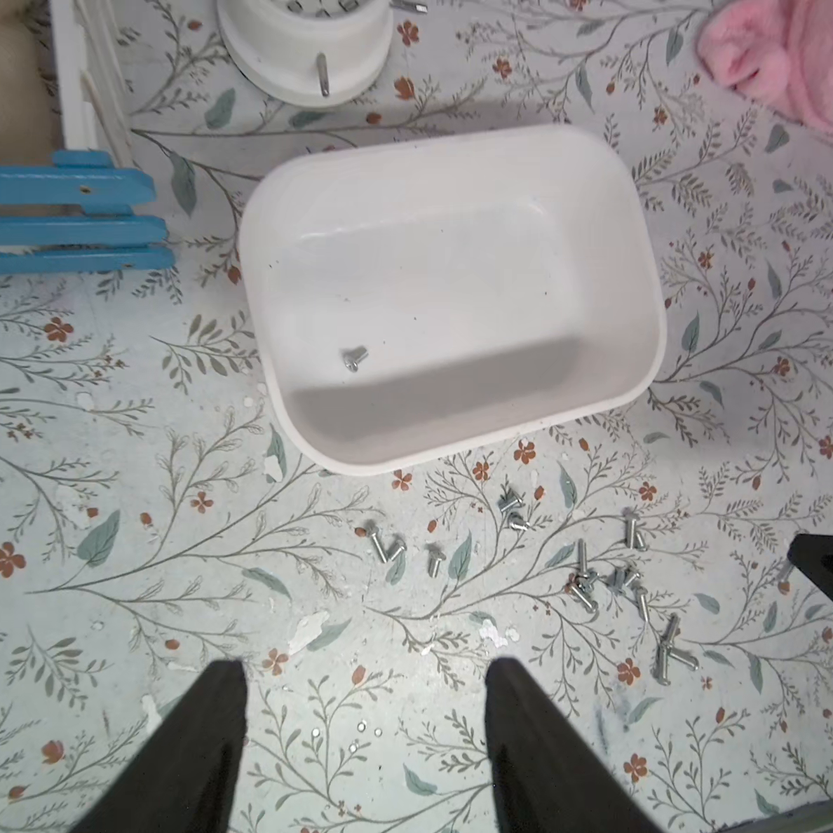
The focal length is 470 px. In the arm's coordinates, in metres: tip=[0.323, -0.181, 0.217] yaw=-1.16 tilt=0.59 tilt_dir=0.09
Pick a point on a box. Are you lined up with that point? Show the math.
Box: at (461, 292)
Going straight down, the gripper lands at: (307, 532)
Gap right in the image ≈ 0.102 m
Gap up in the image ≈ 0.151 m
Image right, in the arm's axes = (cos(yaw), sin(yaw)) = (cos(-1.16), sin(-1.16)) = (0.399, -0.917)
Image up, in the arm's axes = (-sin(yaw), cos(yaw)) = (0.917, 0.399)
Move = gap right × image right + gap up × image up = 0.102 × (0.399, -0.917) + 0.151 × (0.917, 0.399) = (0.179, -0.033) m
Target = tip + move = (0.323, -0.181) + (0.179, -0.033) = (0.502, -0.214) m
Distance to move = √(0.179² + (-0.033)²) = 0.182 m
Lined up (within 0.02 m)? 0.182 ≥ 0.02, so no
